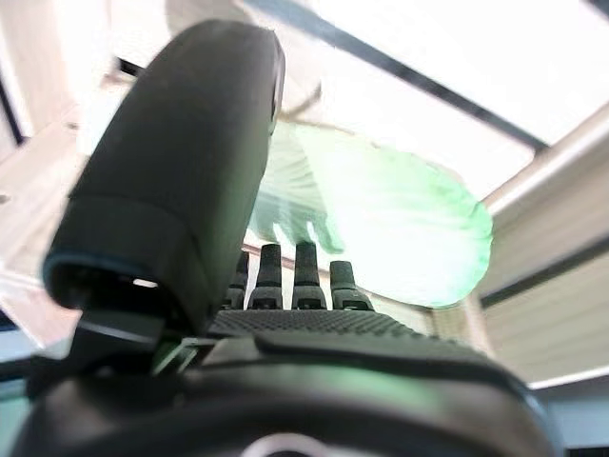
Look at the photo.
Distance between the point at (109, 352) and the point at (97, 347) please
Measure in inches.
0.1 in
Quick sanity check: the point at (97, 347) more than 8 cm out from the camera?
no
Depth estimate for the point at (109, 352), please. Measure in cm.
5.0 cm
